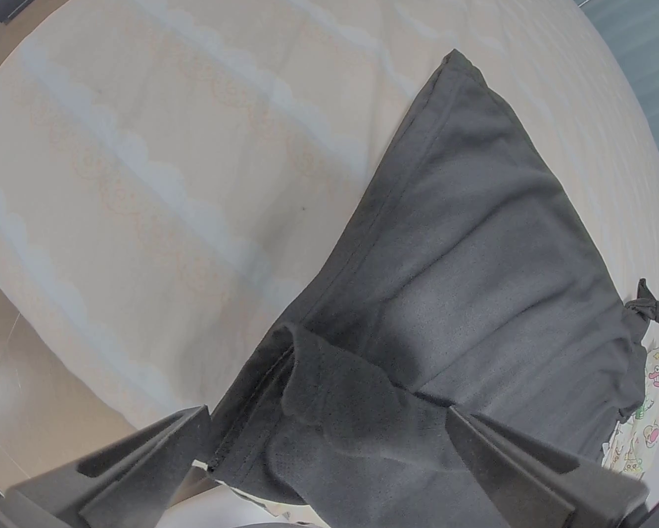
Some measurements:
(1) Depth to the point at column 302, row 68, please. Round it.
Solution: about 13 centimeters
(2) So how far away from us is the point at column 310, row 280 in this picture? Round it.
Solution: about 12 centimeters
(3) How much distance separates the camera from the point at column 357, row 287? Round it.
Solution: about 12 centimeters
